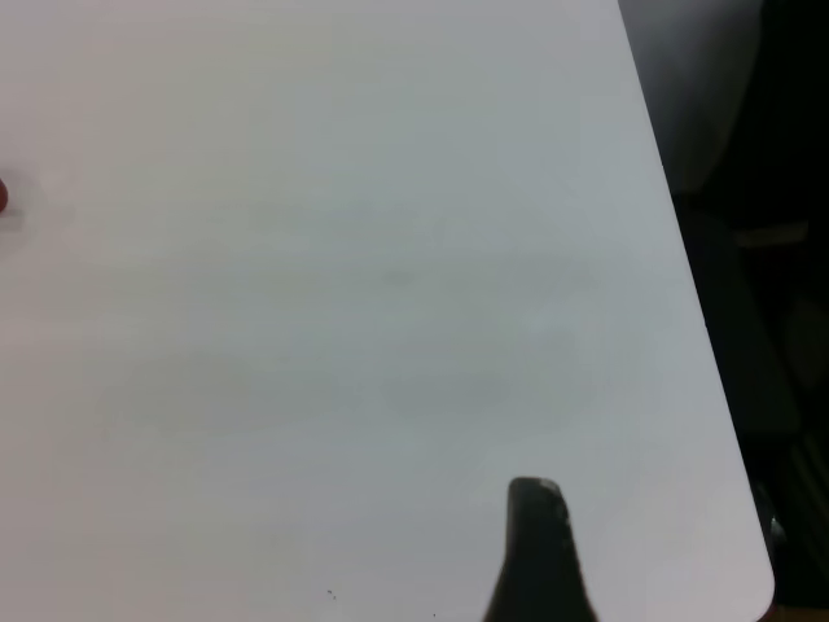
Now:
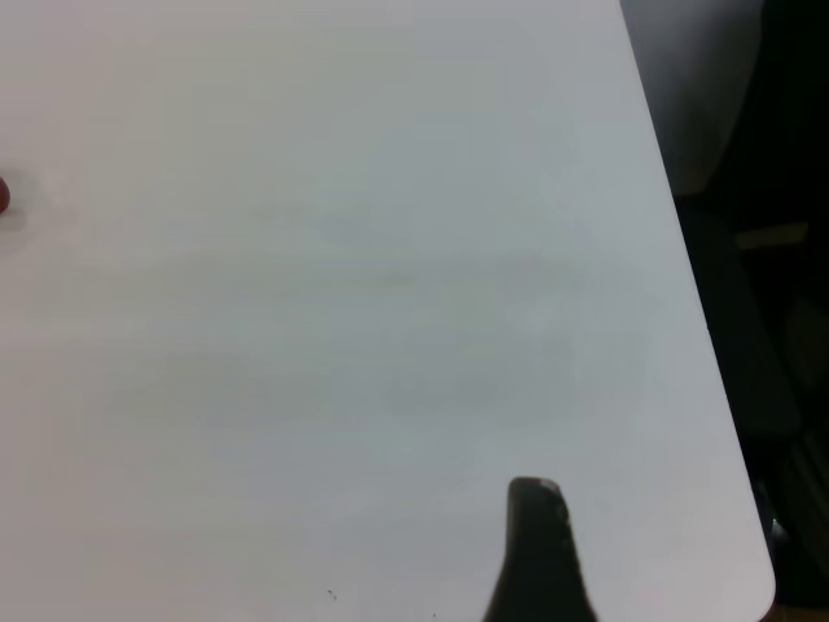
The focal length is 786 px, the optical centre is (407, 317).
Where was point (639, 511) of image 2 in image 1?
[638, 510]
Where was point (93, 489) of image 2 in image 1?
[91, 489]
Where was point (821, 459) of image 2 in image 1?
[821, 458]
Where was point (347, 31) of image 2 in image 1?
[345, 31]
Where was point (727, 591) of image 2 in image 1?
[726, 591]
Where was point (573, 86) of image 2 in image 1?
[571, 85]
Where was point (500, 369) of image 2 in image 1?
[499, 369]
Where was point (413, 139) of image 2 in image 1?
[411, 138]
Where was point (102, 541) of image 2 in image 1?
[100, 541]
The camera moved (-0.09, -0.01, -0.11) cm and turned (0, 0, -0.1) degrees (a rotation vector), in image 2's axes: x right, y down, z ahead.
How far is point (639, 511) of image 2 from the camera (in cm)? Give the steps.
In image 1: (638, 510)
Lens distortion: small
With the camera's turn undone = (638, 510) rotated by (0, 0, 0.1) degrees = (638, 510)
Parallax in x = 638 - 639 = -1 px, too small to triangulate
Depth ≈ 47.3 cm
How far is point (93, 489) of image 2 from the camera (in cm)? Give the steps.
In image 1: (91, 489)
Lens distortion: small
With the camera's turn undone = (91, 489) rotated by (0, 0, 0.1) degrees = (91, 488)
Parallax in x = 91 - 93 = -2 px, too small to triangulate
Depth ≈ 46.8 cm
